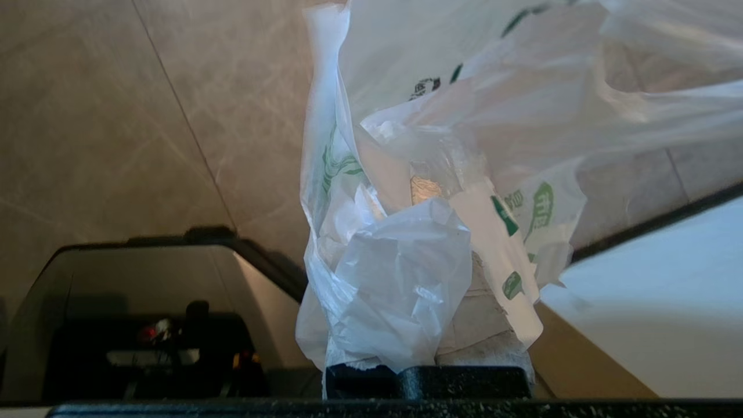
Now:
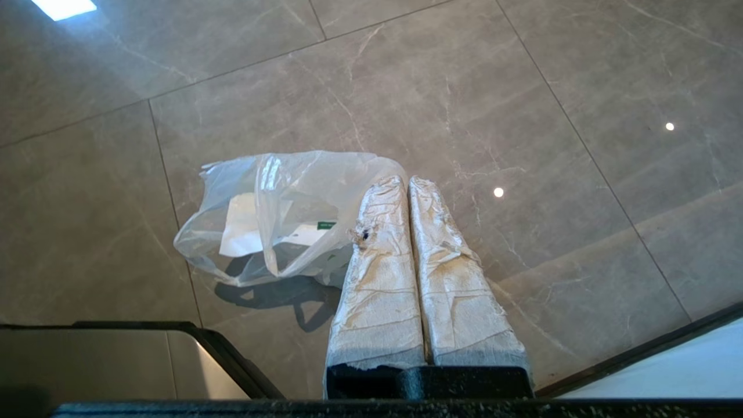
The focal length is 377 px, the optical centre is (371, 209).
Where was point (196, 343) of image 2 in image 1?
[236, 257]
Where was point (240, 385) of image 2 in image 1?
[277, 286]
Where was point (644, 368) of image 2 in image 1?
[633, 248]
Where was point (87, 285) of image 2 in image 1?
[124, 195]
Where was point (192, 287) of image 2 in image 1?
[218, 192]
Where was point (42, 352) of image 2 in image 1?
[110, 267]
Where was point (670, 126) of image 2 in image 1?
out of view
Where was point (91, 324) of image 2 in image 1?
[143, 242]
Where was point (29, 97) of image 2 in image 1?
out of view
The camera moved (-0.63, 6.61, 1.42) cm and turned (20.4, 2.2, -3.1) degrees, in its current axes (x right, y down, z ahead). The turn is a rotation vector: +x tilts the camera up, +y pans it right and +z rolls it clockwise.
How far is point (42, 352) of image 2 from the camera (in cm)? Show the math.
Same point in image 1: (110, 267)
Lens distortion: small
With the camera's turn undone = (110, 267) rotated by (-20.4, -2.2, 3.1) degrees = (46, 405)
Shift in y = 405 − 352 = 53 px
Pixels from centre = 405 − 209 = 196 px
Depth = (focal length × move down − pixels from centre × move ahead) / shift = (377 × 6.61 − 196 × 1.42) / 53 = (2491.97 − 278.32) / 53 = 2213.65 / 53 = 41.8 cm
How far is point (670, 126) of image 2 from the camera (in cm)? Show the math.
Same point in image 1: out of view, so can't triangulate
Depth ≈ 78.7 cm
